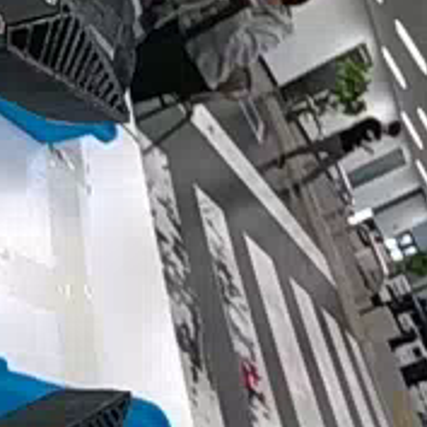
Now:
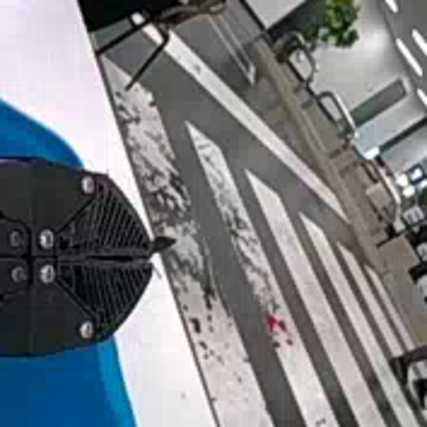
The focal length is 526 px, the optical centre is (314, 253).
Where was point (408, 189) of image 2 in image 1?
[396, 253]
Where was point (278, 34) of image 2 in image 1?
[290, 95]
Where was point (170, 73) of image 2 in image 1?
[185, 134]
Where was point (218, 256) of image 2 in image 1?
[209, 324]
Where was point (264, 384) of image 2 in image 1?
out of view
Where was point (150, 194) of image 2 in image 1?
hidden
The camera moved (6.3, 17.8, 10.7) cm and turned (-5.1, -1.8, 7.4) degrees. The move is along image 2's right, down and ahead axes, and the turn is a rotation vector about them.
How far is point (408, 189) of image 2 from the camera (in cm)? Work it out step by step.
In image 1: (396, 253)
Lens distortion: small
Corrected for the turn = (396, 253) rotated by (5.1, 1.8, -7.4) degrees = (410, 194)
Disparity in y = 194 - 189 = 5 px, too small to triangulate
Depth: about 875.6 cm
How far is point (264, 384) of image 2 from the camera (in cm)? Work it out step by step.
In image 1: out of view, so can't triangulate
Depth: about 232.6 cm
